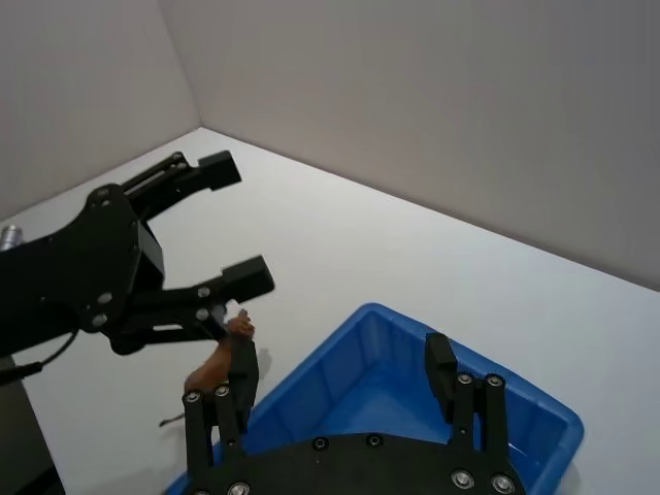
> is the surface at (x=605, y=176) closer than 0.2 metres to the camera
no
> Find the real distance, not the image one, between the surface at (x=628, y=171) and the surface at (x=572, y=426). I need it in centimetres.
24.8
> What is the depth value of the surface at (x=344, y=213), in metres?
0.586
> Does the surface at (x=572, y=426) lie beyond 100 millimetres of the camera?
yes
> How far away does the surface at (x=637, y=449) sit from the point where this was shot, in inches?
11.8
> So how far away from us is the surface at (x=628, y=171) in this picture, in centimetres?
36.7
